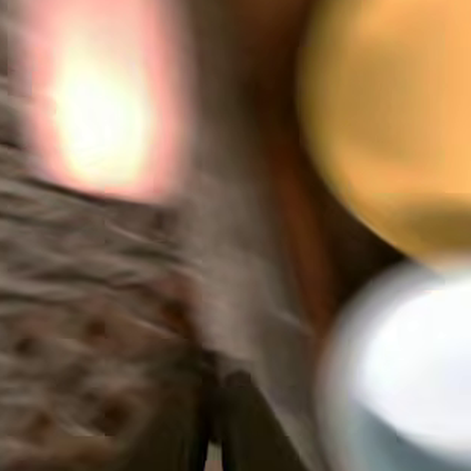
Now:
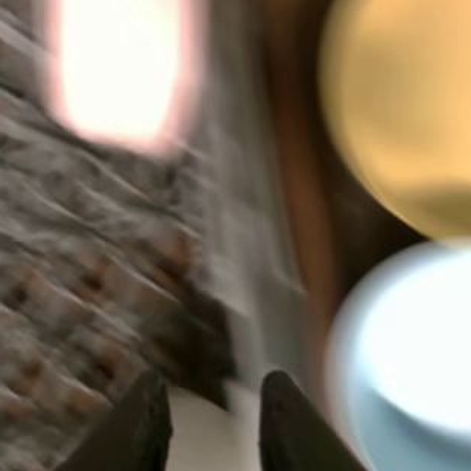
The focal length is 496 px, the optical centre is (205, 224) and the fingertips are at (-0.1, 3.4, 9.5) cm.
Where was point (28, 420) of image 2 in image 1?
[39, 469]
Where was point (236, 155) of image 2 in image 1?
[226, 195]
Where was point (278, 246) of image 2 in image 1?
[279, 286]
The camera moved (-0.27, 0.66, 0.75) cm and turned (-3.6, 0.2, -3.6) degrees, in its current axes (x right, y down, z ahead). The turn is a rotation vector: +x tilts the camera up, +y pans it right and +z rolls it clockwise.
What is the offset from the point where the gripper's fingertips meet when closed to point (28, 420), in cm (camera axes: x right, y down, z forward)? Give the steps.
Same point in image 1: (39, 469)
Lens distortion: small
With the camera's turn undone = (39, 469) rotated by (3.6, -0.2, 3.6) degrees = (28, 421)
Disparity in y = 421 − 420 = 1 px, too small to triangulate
Depth by eye ≈ 30.7 cm
Right of the camera ≈ -11.1 cm
Down from the camera ≈ 12.2 cm
From the fingertips = (right, down, depth) − fingertips = (-11.1, 12.2, 30.7) − (-0.1, 3.4, 9.5) = (-11.0, 8.8, 21.2) cm
If I closed now, would that point be between the fingertips? no
